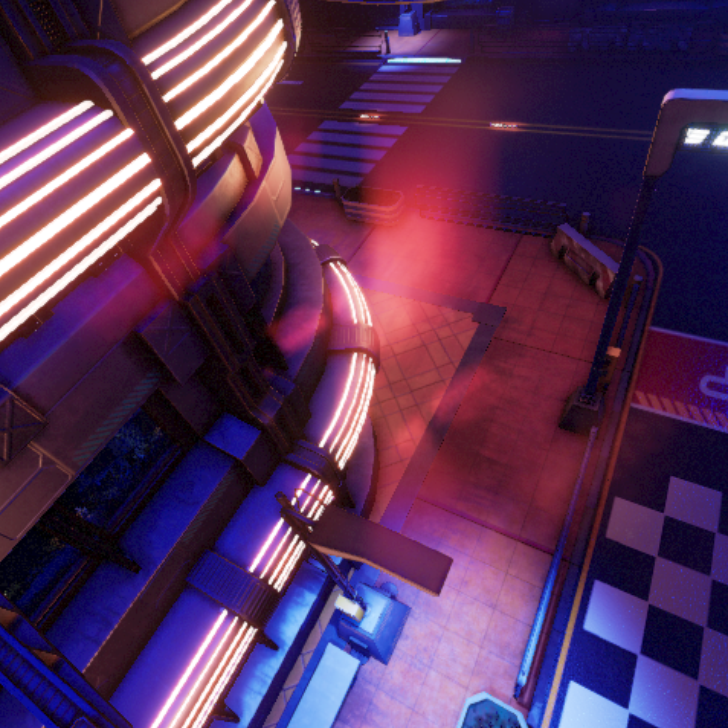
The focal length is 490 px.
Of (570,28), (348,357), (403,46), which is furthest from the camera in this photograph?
(403,46)

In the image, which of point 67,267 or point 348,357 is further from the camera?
point 348,357

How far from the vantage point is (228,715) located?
313 inches

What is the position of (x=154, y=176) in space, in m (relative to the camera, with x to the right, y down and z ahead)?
(-1.29, -1.16, 3.02)

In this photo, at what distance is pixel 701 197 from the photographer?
15.5 m

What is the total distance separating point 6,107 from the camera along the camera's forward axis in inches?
112

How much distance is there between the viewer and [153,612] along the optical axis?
212 inches

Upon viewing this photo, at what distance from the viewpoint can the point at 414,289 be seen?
49.2 ft

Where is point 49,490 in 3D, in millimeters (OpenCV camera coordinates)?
(-2485, 1001, 3920)

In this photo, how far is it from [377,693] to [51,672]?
7.73 meters

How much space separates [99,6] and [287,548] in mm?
5382

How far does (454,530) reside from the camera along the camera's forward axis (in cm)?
1025

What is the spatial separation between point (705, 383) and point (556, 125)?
43.4 ft

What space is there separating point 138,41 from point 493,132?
65.2 feet

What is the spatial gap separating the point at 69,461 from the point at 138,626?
2344 millimetres

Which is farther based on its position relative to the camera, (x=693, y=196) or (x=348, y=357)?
(x=693, y=196)

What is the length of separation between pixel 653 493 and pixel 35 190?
11.4m

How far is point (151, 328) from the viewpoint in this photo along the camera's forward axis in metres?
4.17

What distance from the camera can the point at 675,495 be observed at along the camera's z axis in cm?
1003

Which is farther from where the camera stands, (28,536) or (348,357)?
(348,357)

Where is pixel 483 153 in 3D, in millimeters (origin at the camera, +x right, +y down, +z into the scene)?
(4821, -8503, 19512)

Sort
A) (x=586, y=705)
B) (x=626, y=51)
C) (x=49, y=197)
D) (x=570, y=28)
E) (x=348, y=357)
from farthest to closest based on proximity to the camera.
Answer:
(x=570, y=28) → (x=626, y=51) → (x=586, y=705) → (x=348, y=357) → (x=49, y=197)

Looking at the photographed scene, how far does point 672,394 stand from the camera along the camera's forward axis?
37.5ft
